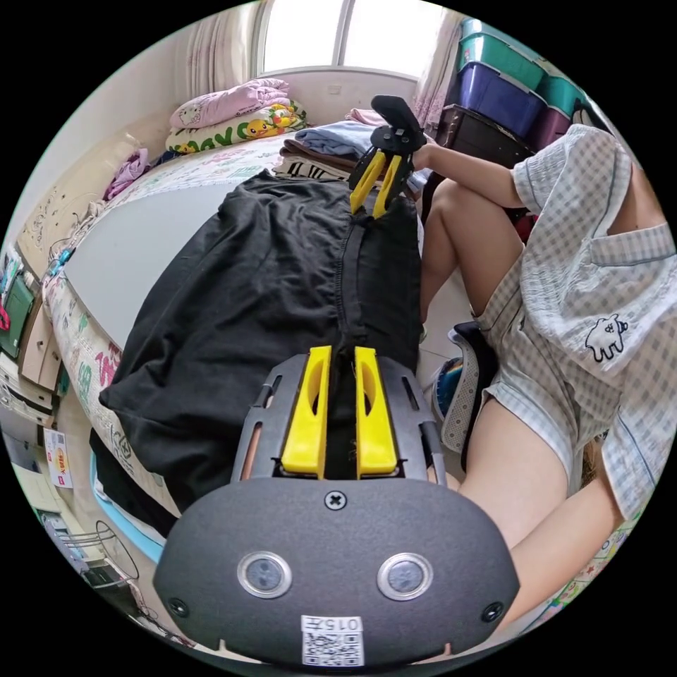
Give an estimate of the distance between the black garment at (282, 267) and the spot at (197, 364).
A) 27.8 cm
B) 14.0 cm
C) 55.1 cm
B) 14.0 cm
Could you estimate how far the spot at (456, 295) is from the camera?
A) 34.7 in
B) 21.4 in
A) 34.7 in
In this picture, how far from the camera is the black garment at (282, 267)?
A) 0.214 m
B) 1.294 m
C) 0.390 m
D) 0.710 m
A) 0.214 m
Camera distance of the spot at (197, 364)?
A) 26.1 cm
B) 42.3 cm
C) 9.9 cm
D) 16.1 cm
D) 16.1 cm
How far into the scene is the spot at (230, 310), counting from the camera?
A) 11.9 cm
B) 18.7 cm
B) 18.7 cm
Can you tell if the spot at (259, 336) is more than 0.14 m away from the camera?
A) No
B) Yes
B) Yes
